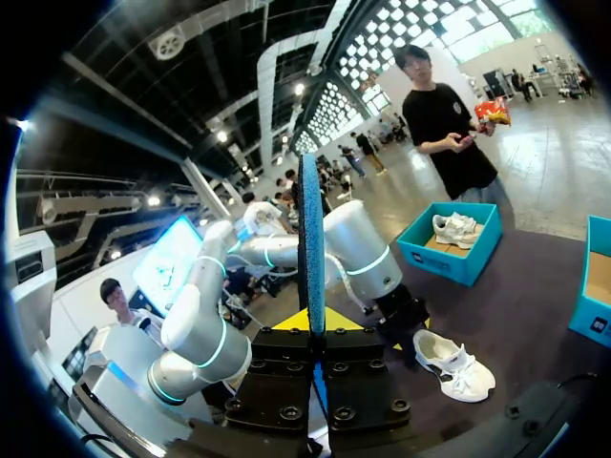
farther from camera (pixel 303,74 vs pixel 293,298): pixel 303,74
pixel 258,280 compared to pixel 362,83, nearer: pixel 258,280
camera range to pixel 355,322: 0.8 m
pixel 303,74 to pixel 355,322 straight line: 7.7 m
which nearer pixel 425,208 vs pixel 396,207: pixel 425,208
est. distance pixel 258,280 to pixel 396,207: 2.8 m
